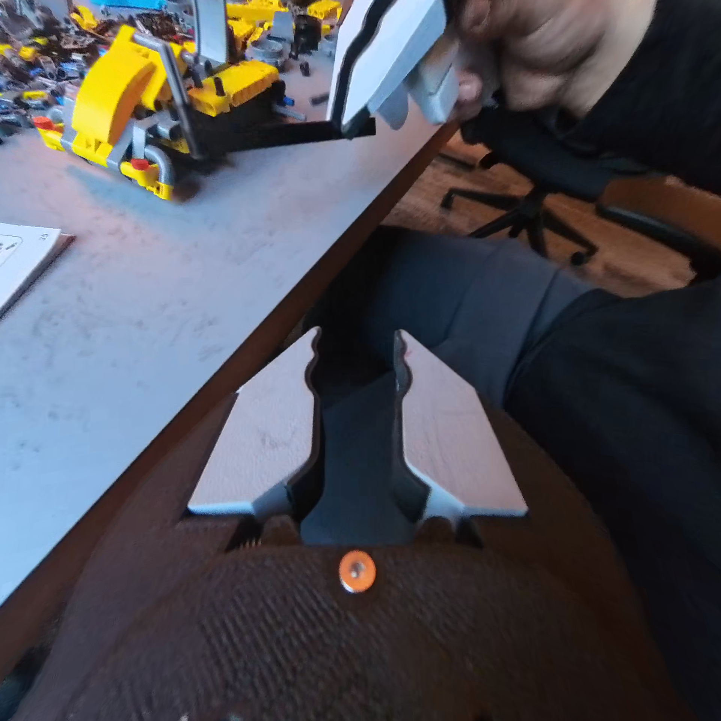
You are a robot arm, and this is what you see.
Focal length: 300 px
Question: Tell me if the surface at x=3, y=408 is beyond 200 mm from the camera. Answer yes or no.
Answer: No

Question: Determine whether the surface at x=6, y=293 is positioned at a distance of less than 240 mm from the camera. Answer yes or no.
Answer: Yes

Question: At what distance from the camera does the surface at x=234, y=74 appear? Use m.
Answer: The surface at x=234, y=74 appears at a camera distance of 0.204 m.

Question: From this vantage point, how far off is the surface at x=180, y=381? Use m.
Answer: The distance from the camera to the surface at x=180, y=381 is 0.126 m.

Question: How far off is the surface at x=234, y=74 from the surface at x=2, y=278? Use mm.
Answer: The real-world distance between the surface at x=2, y=278 and the surface at x=234, y=74 is approximately 186 mm.

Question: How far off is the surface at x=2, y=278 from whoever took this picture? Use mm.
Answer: The range from the camera to the surface at x=2, y=278 is 138 mm.

